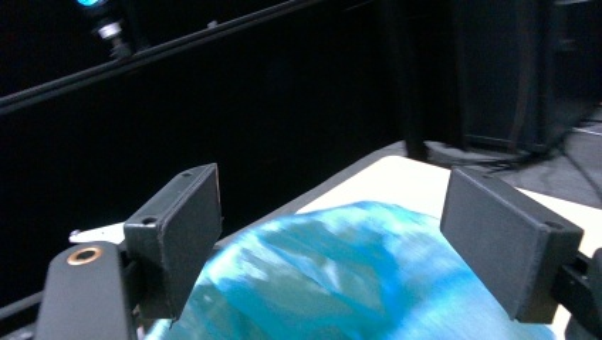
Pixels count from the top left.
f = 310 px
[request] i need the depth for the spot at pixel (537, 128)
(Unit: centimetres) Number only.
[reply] 140.1
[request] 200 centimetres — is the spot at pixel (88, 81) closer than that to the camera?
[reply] yes
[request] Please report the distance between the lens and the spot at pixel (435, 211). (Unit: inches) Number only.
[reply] 20.4
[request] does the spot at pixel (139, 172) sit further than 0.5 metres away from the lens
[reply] yes
